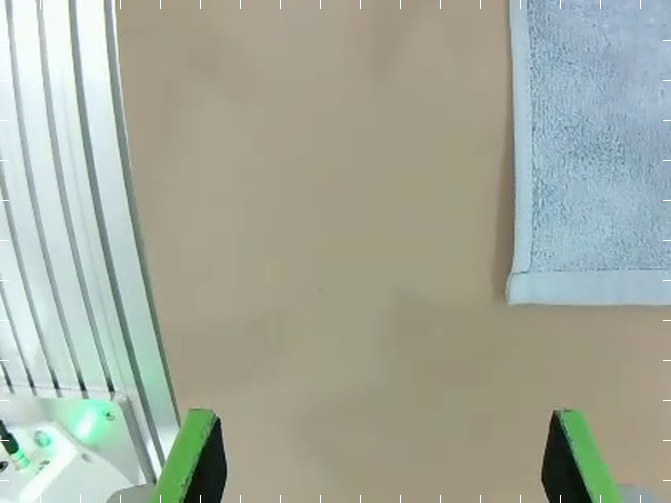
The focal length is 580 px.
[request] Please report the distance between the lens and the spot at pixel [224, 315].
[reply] Around 0.272 m.
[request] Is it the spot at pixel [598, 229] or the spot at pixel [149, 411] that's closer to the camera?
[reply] The spot at pixel [598, 229].
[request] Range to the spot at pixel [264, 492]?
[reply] Around 0.308 m.
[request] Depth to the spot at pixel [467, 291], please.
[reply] Around 0.254 m.
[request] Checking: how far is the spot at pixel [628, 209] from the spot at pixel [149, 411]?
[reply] Around 0.405 m.
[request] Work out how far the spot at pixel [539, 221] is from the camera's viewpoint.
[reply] Around 0.239 m.
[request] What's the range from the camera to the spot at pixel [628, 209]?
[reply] Around 0.233 m.
